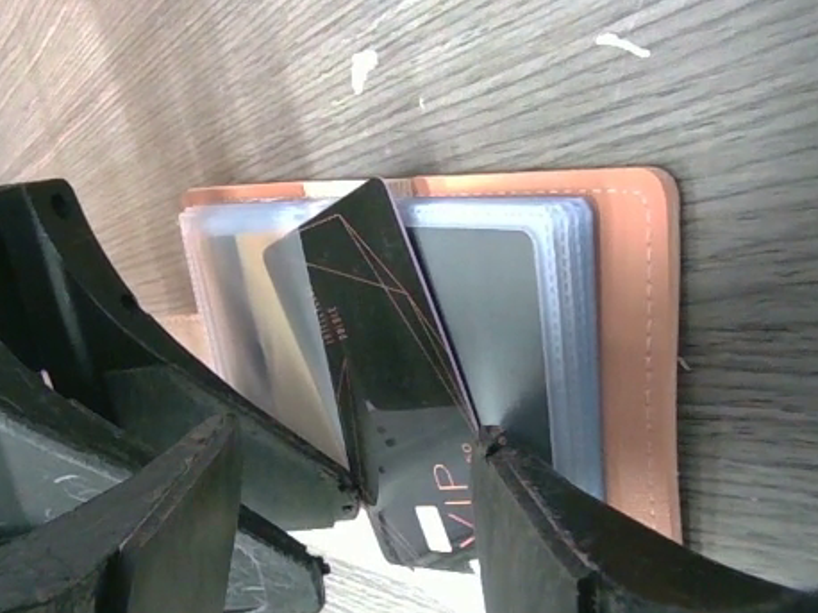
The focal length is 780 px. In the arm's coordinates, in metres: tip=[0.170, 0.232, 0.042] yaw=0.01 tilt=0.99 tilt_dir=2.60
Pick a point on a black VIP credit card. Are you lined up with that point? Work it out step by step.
Black VIP credit card: at (397, 383)
Where the gripper would land, going straight down: (431, 411)
Error right in the picture ≈ -0.010 m
Error up in the picture ≈ 0.003 m
Picture right, in the arm's axes = (cos(yaw), sin(yaw)) = (cos(0.01), sin(0.01)) = (1.000, 0.010)
Picture up, in the arm's axes = (-sin(yaw), cos(yaw)) = (-0.010, 1.000)
Move = error right × picture right + error up × picture up = -0.010 × (1.000, 0.010) + 0.003 × (-0.010, 1.000) = (-0.010, 0.003) m
New position = tip + move = (0.170, 0.232) + (-0.010, 0.003) = (0.160, 0.235) m
Length of the move = √((-0.010)² + 0.003²) = 0.010 m
Lined up (within 0.02 m)? 0.010 < 0.02, so yes
